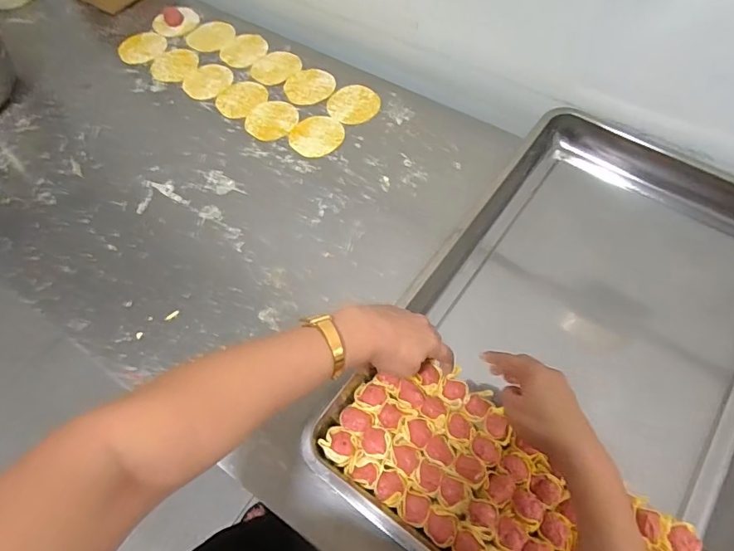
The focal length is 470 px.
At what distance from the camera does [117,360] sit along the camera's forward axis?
55.5 centimetres

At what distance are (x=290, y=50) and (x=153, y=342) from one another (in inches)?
21.40

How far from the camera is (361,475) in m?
0.457

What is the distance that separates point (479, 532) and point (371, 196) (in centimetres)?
42.8

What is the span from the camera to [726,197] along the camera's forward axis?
61.6 cm

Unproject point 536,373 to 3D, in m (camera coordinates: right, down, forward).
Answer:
(0.147, 0.085, 0.408)

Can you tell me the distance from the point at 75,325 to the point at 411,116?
1.828ft

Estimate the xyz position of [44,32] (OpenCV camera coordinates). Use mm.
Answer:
(-574, -432, 835)

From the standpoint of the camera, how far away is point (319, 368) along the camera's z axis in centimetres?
35.8

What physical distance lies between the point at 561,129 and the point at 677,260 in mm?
379

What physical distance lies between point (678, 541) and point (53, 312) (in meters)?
0.724

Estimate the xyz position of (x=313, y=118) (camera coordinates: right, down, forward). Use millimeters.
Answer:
(-84, -249, 742)

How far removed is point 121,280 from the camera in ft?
1.972

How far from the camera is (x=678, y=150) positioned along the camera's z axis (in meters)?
0.632

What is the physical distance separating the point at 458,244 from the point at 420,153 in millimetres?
195

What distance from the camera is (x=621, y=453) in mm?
525

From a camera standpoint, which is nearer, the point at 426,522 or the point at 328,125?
the point at 426,522

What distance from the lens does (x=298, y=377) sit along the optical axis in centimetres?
34.2

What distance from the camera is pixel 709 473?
474 millimetres

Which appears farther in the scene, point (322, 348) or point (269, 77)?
point (269, 77)

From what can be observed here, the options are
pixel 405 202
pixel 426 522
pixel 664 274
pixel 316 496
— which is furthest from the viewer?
pixel 664 274

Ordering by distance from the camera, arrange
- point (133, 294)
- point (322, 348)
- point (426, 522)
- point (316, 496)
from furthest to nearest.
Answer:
point (133, 294) → point (316, 496) → point (426, 522) → point (322, 348)

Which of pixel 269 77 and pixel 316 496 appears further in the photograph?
pixel 269 77
